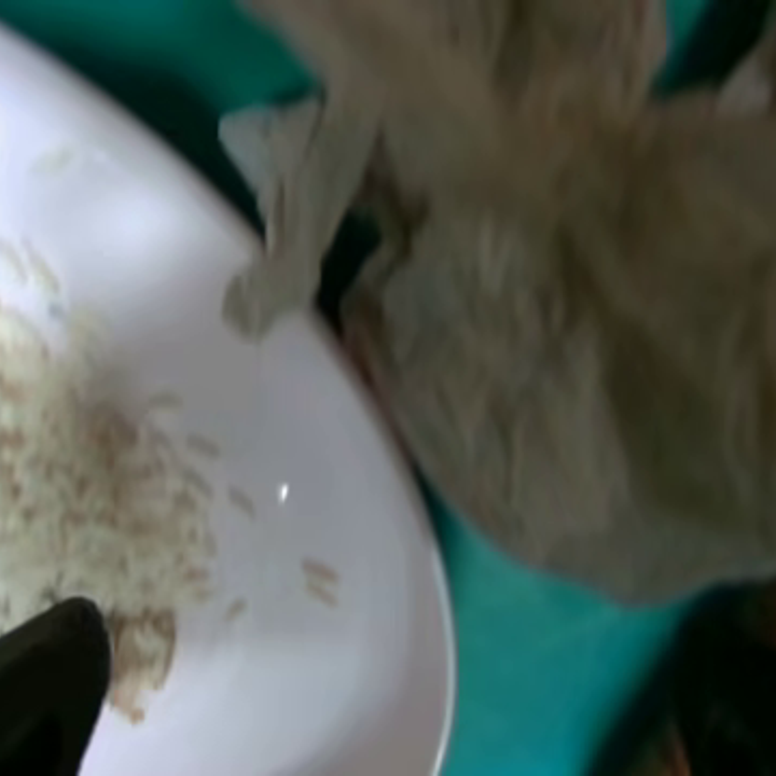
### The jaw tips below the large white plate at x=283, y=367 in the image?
yep

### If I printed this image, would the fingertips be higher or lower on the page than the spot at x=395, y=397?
lower

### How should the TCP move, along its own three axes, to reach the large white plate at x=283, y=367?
left by 1.3 centimeters; up by 3.5 centimeters; forward by 1.2 centimeters

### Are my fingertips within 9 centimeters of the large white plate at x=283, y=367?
yep

